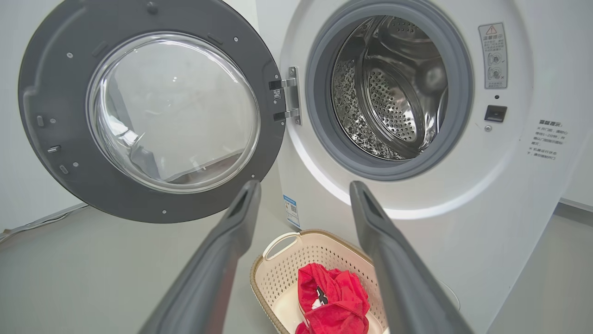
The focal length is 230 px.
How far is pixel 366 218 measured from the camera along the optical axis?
0.298 ft

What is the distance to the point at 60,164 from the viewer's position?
1.125ft

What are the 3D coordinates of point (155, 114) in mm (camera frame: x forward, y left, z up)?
(373, 235, 115)

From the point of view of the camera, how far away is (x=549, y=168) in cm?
25.6

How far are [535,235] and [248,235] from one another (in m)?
0.400

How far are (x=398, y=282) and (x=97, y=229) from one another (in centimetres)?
121.5

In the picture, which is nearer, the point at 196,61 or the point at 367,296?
the point at 196,61

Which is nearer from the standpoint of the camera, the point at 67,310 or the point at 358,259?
the point at 358,259

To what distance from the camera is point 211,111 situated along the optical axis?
0.414 metres

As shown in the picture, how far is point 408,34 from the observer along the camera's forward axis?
0.357 m

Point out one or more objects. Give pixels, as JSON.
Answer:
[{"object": "drum", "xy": [394, 87]}]

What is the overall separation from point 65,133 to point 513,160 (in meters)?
0.634

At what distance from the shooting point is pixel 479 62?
11.00 inches

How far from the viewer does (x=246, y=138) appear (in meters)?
0.457

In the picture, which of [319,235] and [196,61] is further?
[319,235]

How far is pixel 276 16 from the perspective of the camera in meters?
0.431

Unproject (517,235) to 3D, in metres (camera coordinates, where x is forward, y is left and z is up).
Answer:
(0.307, -0.312, -0.073)

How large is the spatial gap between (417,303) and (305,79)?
51.1 cm
